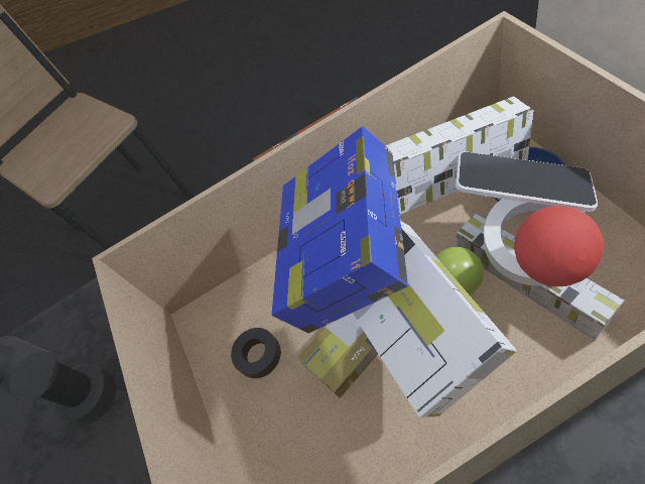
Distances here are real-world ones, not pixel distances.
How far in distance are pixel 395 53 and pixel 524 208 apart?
1.868 meters

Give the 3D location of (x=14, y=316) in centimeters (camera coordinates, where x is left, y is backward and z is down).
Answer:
(128.4, -200.4, 30.9)

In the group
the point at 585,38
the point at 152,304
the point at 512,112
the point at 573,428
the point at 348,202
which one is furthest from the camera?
the point at 585,38

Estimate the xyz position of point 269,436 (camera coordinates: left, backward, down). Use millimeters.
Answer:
(64, -579, 234)

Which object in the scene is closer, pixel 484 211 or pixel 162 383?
pixel 162 383

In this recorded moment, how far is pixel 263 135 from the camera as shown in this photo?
85.89 inches

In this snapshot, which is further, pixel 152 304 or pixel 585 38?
pixel 585 38

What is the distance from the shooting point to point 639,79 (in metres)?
0.806

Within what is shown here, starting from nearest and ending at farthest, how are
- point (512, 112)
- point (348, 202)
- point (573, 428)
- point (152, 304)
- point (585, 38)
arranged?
point (348, 202) → point (573, 428) → point (512, 112) → point (152, 304) → point (585, 38)

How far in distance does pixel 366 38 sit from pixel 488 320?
86.59 inches

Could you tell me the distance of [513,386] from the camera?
53.6 centimetres

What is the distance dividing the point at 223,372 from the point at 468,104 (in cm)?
51.0

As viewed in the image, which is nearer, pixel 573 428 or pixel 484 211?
pixel 573 428

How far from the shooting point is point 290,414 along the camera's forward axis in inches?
23.05

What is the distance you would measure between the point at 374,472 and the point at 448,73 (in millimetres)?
500

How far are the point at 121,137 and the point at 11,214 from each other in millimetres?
1078

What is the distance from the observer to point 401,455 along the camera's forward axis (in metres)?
0.530

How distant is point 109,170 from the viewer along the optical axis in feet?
7.680

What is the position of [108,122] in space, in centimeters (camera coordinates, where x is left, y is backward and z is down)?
(78.0, -175.1, -43.5)

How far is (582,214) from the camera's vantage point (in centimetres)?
46.5

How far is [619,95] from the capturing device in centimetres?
51.3

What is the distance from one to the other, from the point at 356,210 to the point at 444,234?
25.5cm

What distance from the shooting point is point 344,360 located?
57.4 cm
